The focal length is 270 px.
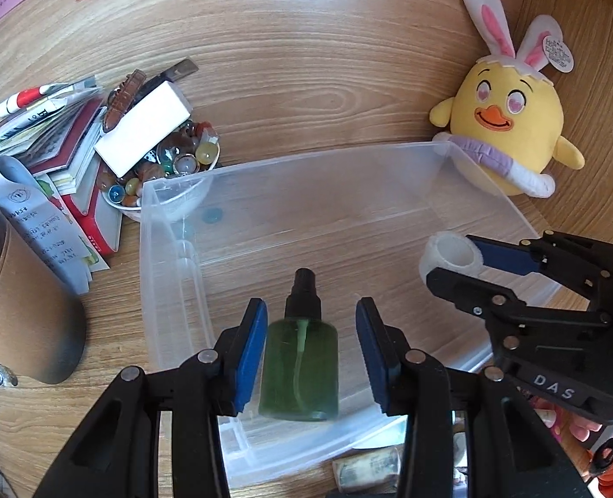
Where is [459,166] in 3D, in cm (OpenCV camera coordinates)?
(14.0, -7.4, 20.9)

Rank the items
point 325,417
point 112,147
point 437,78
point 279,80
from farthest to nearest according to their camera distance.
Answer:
point 437,78, point 279,80, point 112,147, point 325,417

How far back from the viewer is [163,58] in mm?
165

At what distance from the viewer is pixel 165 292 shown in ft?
0.416

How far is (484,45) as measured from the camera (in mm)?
227

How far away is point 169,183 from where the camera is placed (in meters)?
0.145

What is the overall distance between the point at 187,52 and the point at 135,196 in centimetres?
13.2

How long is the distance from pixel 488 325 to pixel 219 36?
27.9 centimetres

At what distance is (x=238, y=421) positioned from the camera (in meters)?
0.135

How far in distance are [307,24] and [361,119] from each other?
0.138 m

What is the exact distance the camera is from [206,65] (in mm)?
187

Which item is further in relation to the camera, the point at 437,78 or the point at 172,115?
the point at 437,78

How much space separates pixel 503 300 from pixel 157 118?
0.755 ft

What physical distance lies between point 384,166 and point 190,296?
17.7 cm

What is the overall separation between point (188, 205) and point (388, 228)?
17.0 cm

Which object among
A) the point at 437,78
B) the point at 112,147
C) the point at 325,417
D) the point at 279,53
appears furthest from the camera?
the point at 437,78

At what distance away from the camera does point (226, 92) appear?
0.216m

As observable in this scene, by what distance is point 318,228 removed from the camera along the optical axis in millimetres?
228

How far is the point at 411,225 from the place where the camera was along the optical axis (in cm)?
24.2

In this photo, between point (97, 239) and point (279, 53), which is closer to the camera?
point (97, 239)

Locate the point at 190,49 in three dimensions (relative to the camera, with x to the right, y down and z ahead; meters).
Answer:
(-0.102, -0.170, 0.168)

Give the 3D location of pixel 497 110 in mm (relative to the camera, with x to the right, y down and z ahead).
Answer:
(207, -148, 207)
